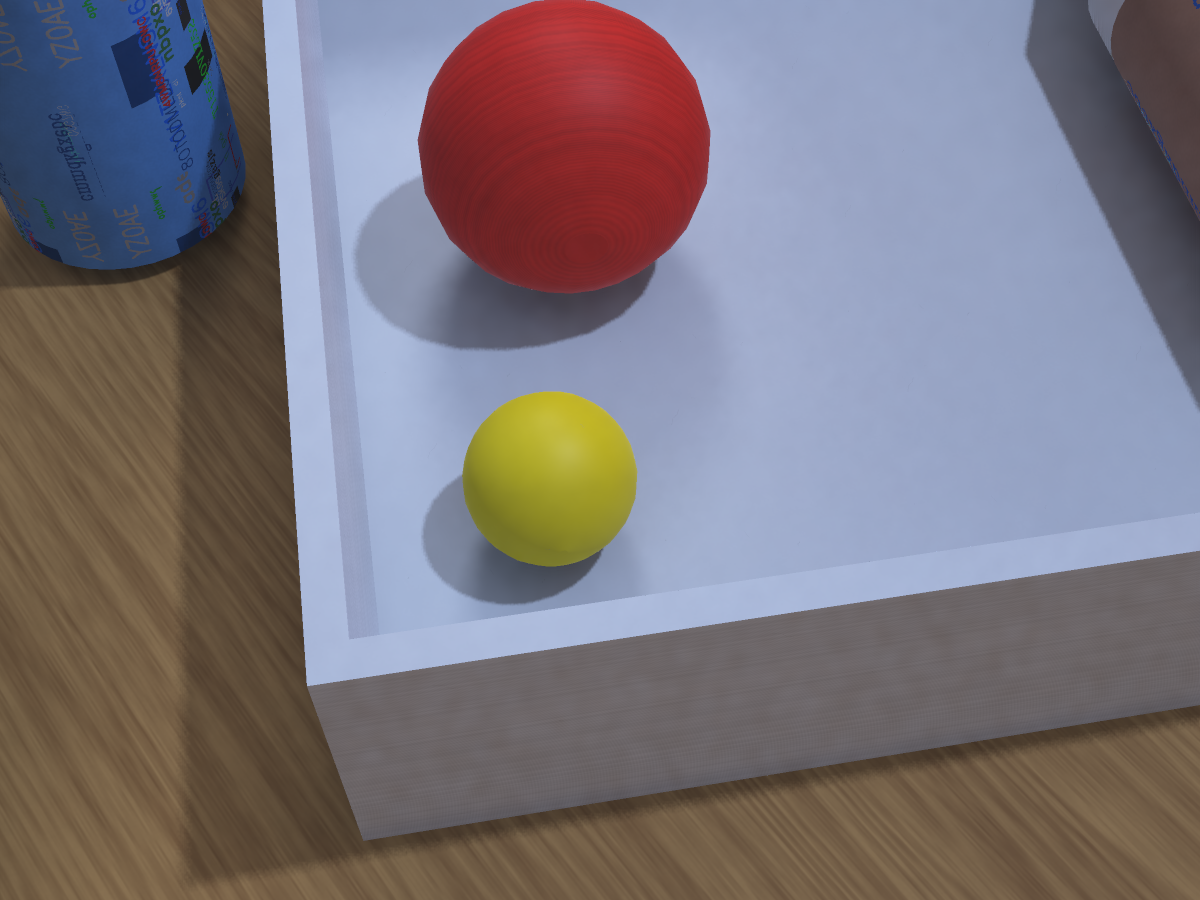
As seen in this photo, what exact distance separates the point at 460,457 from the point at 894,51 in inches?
7.61

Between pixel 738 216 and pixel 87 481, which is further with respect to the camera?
pixel 738 216

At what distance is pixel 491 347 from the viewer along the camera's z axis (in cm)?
38.8

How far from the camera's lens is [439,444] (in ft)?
1.215

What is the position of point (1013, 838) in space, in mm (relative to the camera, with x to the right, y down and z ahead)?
(88, 82, 317)

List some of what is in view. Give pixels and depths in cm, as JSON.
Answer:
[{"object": "ball", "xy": [549, 478], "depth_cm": 32.1}]

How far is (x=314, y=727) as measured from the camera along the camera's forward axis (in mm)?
331

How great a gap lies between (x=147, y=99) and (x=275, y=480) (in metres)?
0.097

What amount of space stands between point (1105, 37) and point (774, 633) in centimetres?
24.7

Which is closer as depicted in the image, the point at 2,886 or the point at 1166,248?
the point at 2,886

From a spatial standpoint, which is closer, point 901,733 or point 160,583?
point 901,733

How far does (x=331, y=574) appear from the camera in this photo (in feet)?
0.875

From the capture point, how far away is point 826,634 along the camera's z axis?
0.893 ft

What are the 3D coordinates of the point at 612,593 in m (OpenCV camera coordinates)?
(0.003, 0.033, 0.347)

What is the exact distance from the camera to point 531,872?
0.313 meters

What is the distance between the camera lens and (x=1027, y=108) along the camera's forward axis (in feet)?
1.439

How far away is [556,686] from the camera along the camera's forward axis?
27.1 centimetres
